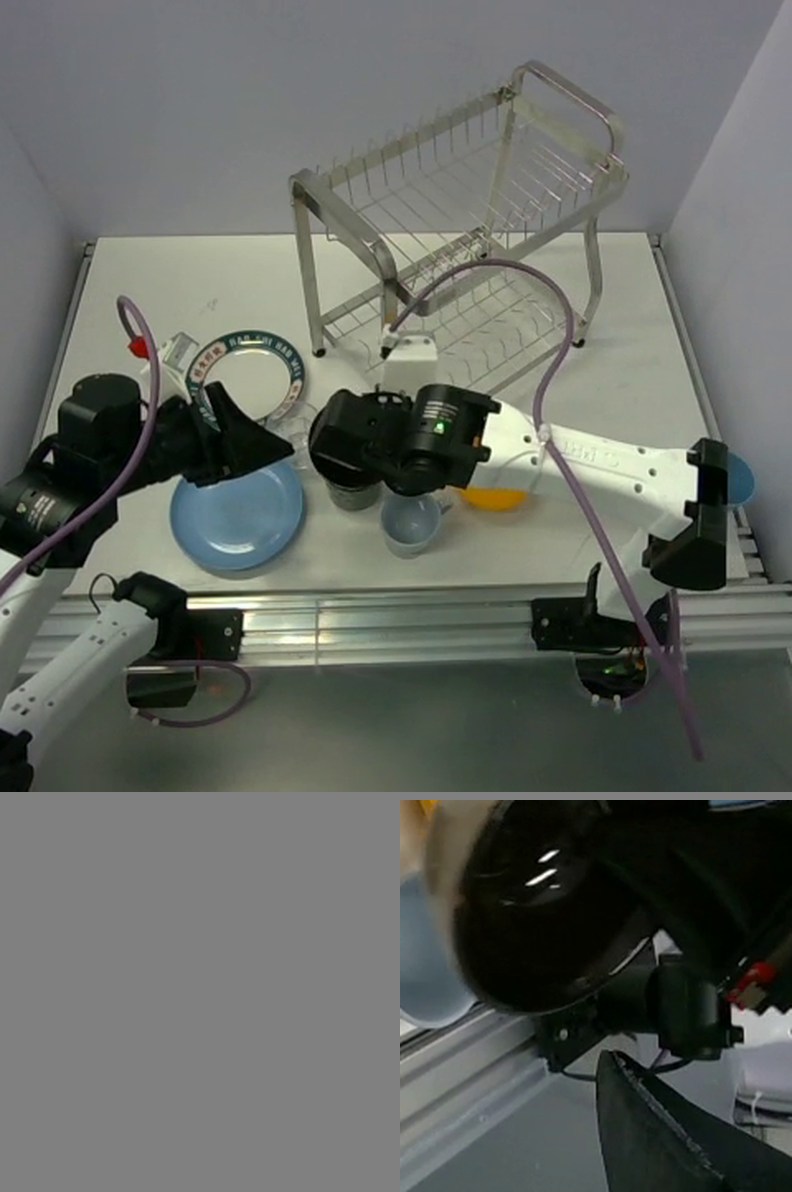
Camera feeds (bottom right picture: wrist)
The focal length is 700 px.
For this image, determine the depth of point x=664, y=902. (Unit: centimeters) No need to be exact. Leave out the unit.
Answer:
27
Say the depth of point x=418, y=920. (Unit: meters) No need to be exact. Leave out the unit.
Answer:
0.41
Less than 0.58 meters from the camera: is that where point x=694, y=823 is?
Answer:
Yes
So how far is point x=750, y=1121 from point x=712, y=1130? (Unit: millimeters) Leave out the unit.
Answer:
885
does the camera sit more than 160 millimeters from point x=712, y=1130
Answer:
No
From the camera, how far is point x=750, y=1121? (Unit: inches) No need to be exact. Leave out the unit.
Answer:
38
